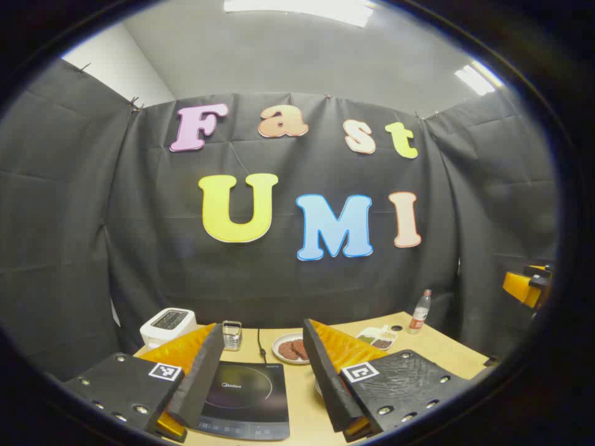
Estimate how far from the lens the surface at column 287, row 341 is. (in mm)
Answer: 673 mm
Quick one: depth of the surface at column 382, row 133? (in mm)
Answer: 1039 mm
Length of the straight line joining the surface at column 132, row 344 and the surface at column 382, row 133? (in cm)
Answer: 210.3 cm
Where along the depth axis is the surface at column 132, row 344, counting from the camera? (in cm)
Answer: 62.1 cm
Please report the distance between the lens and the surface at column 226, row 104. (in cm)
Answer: 86.4 cm
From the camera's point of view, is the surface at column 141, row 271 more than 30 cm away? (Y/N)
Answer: Y
